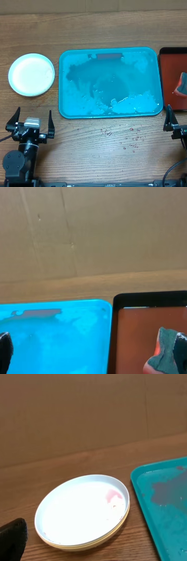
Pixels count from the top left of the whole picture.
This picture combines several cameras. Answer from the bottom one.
Is the top plate near (x=83, y=510) on the left or right of the gripper as seen in the photo?

Left.

Question for the scene: gripper goes 16 inches ahead in its facing direction — is the top plate near (x=83, y=510) still beyond it?

No.

